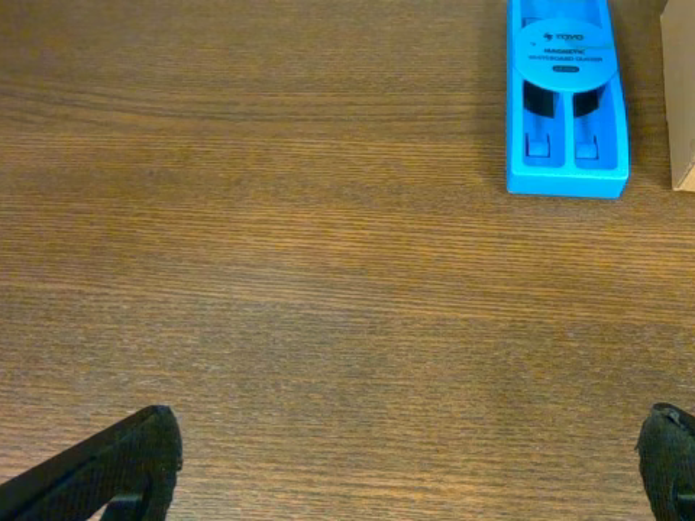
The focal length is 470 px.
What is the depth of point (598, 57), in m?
0.232
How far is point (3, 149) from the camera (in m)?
0.261
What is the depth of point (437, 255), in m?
0.215
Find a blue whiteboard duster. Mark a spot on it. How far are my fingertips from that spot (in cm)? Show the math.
Where the fingertips would meet: pixel (410, 428), depth ≈ 9.5 cm
Blue whiteboard duster: pixel (566, 109), depth ≈ 22.2 cm
Ahead = object depth − fingertip depth = 22.2 − 9.5 = 12.7 cm
Right of the fingertips ≈ 7.3 cm
Down from the fingertips ≈ -10.6 cm
Total distance = √(ahead² + right² + down²) = √(12.7² + 7.3² + (-10.6)²) = 18.1 cm
